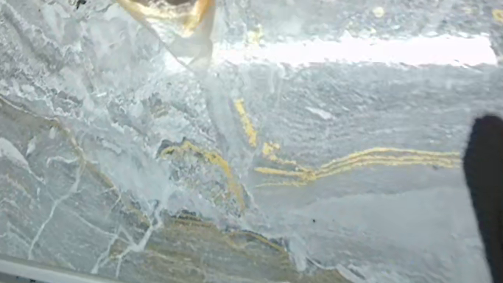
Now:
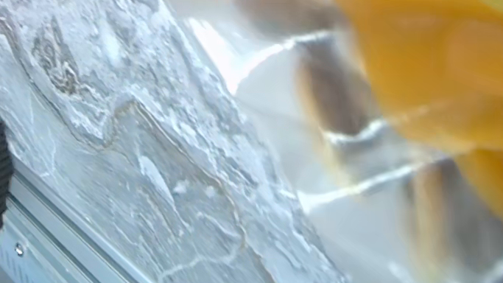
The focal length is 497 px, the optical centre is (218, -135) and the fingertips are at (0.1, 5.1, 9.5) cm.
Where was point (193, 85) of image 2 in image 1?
[26, 47]
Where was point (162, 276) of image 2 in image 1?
[31, 249]
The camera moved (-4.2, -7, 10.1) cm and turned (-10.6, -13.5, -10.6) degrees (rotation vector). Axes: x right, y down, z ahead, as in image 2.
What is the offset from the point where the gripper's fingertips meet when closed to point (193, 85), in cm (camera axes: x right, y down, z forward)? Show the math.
In image 1: (26, 47)
Lens distortion: small
Corrected for the turn = (26, 47) rotated by (10.6, 13.5, 10.6) degrees = (138, -83)
Parallax in y = -83 - 85 = -168 px
Pixels from centre = -83 - (-135) = 52 px
Depth = (focal length × move down - pixels from centre × move ahead) / parallax = (497 × (-7) - 52 × 10.1) / (-168) = (-3479 - 525.2) / (-168) = -4004.2 / (-168) = 23.8 cm
Right of the camera ≈ -1.2 cm
Down from the camera ≈ 9.9 cm
Offset = (right, down, depth) - fingertips = (-1.2, 9.9, 23.8) - (0.1, 5.1, 9.5) = (-1.3, 4.8, 14.3) cm
Would the fingertips close on that exact spot? no
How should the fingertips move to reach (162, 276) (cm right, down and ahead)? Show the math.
In image 1: (31, 249)
Lens distortion: small
Corrected for the turn = (31, 249) rotated by (10.6, 13.5, 10.6) degrees = (120, 78)
Parallax in y = 78 - 276 = -198 px
Pixels from centre = 78 - (-135) = 213 px
Depth = (focal length × move down - pixels from centre × move ahead) / parallax = (497 × (-7) - 213 × 10.1) / (-198) = (-3479 - 2151.3) / (-198) = -5630.3 / (-198) = 28.4 cm
Right of the camera ≈ -3.2 cm
Down from the camera ≈ 22.0 cm
Offset = (right, down, depth) - fingertips = (-3.2, 22.0, 28.4) - (0.1, 5.1, 9.5) = (-3.3, 16.9, 18.9) cm
Would the fingertips close on that exact spot? no
